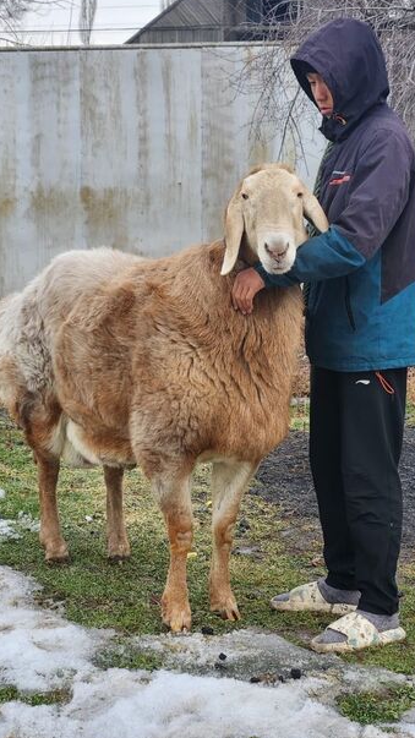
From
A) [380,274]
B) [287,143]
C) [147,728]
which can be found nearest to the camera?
[147,728]

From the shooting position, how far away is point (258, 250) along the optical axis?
3635 mm

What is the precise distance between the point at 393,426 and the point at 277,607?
1.08 meters

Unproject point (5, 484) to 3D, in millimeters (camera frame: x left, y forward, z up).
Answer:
(1400, 6362, -798)

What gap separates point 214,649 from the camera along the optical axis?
3.79 meters

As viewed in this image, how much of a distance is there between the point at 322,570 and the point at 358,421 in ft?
4.38

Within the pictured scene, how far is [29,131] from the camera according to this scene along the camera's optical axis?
16.3 meters

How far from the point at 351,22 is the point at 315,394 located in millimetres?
1620

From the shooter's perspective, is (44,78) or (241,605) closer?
(241,605)

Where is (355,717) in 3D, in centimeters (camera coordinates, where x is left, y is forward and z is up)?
(-51, 318, -121)

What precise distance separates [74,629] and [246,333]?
1479 mm

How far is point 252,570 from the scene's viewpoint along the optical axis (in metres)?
4.87

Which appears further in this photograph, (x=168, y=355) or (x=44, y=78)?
(x=44, y=78)

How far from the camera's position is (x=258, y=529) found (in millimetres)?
5572

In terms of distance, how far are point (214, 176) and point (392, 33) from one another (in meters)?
7.22

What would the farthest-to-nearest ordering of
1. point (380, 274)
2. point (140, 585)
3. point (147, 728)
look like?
1. point (140, 585)
2. point (380, 274)
3. point (147, 728)

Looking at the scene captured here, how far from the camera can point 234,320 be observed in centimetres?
395

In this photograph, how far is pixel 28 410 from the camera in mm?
4894

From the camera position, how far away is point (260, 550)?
5205 mm

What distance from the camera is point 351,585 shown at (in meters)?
4.33

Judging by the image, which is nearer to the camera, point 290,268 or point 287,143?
point 290,268

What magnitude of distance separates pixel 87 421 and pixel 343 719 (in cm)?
193

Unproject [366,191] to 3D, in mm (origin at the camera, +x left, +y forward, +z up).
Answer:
(-623, 3599, 695)
